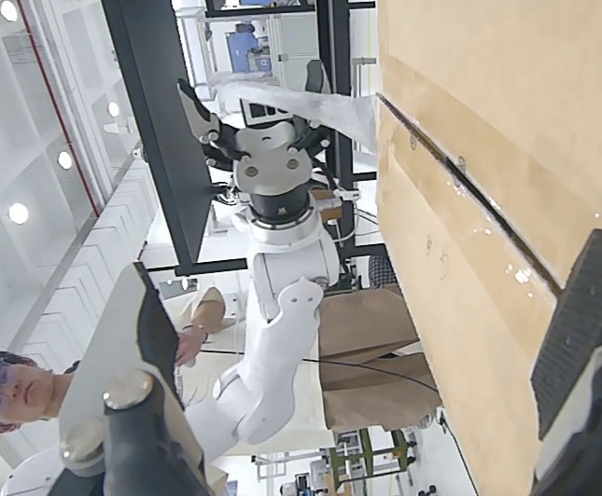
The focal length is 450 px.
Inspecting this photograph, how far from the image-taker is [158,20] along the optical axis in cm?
80.0

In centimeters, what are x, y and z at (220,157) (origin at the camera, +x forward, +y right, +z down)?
(42.7, -7.6, -8.1)

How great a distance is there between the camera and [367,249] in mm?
883

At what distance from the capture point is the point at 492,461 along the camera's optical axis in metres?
0.189

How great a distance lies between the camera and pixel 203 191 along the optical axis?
3.304ft

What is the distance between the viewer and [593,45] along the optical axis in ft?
0.301

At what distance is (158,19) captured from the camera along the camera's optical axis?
2.627ft

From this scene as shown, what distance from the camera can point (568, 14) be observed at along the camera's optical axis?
9.9 centimetres

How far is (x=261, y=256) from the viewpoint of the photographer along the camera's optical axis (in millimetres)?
506

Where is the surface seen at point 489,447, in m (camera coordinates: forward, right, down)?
(0.191, 0.080, 0.088)

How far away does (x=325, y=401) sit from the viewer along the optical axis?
977mm
